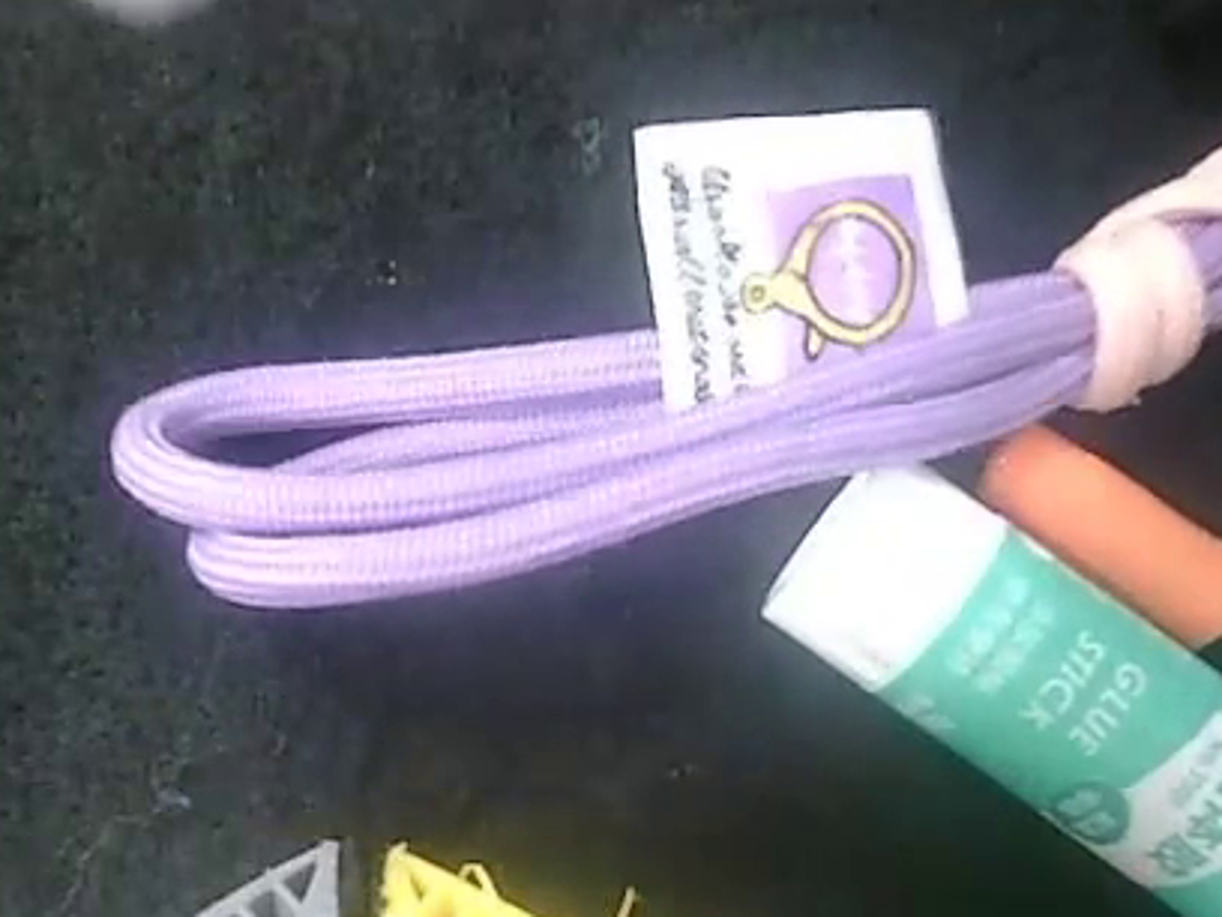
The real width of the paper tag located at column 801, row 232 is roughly 31 mm.
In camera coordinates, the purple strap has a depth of 131 mm.
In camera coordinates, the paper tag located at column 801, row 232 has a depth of 138 mm.
